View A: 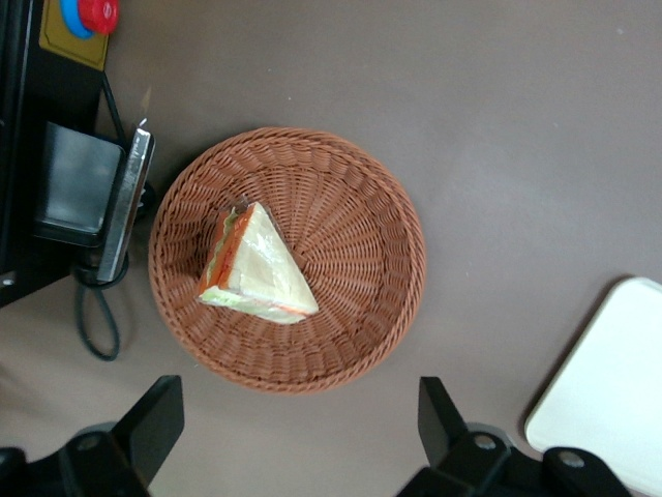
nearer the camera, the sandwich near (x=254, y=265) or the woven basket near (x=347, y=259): The sandwich.
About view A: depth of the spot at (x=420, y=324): 0.50 meters.
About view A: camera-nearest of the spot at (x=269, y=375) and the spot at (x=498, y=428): The spot at (x=269, y=375).
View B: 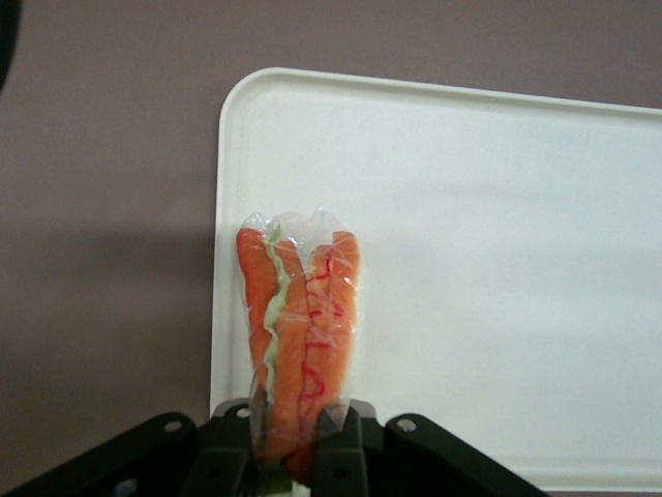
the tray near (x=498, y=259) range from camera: 0.27 meters.
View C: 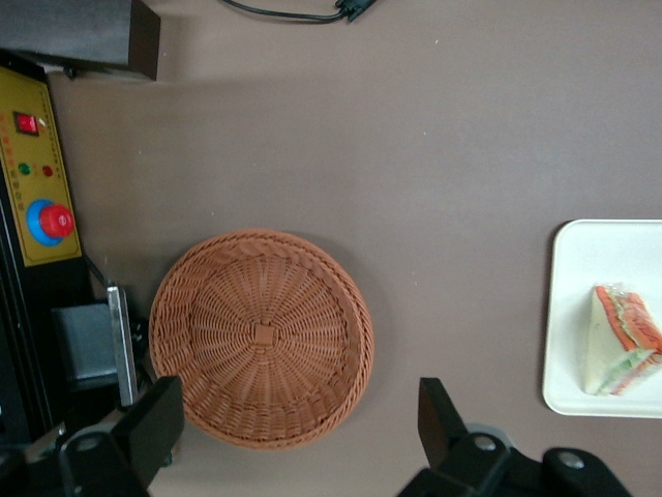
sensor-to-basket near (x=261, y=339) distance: 0.55 meters.
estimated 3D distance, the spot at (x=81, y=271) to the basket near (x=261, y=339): 0.27 meters.
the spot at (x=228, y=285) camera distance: 0.54 meters.
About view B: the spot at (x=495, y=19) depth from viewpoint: 0.25 meters.
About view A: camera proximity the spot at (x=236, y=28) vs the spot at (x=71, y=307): The spot at (x=236, y=28).
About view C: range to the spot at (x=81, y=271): 0.55 meters.
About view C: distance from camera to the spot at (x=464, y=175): 0.52 meters.
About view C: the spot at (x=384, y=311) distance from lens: 0.55 meters.
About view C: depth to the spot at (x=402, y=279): 0.54 meters.
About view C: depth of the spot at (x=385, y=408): 0.57 meters.
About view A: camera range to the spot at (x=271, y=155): 0.42 meters.
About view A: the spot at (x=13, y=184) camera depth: 0.33 meters.
